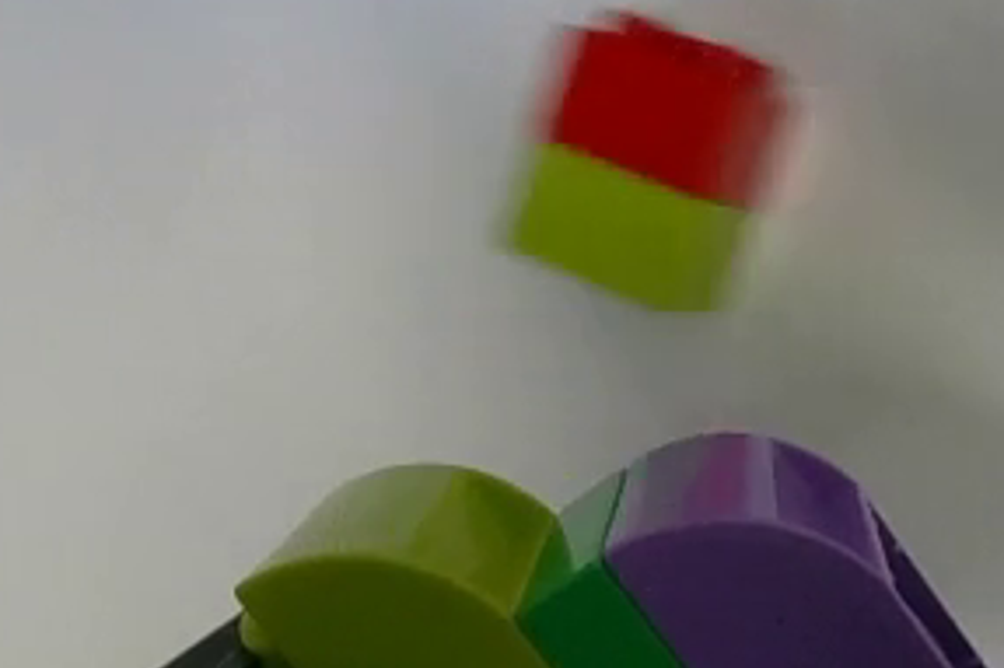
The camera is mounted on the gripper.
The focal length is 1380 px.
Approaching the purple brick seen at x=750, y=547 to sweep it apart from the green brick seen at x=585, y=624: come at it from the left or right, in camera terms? Left
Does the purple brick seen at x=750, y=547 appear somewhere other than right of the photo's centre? No
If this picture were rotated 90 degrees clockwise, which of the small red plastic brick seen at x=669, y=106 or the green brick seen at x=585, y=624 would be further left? The green brick
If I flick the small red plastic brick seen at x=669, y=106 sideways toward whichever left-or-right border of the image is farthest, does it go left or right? Left
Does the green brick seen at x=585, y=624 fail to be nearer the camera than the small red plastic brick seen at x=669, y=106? No
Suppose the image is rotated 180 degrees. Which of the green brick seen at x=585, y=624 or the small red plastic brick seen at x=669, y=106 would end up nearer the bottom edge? The small red plastic brick
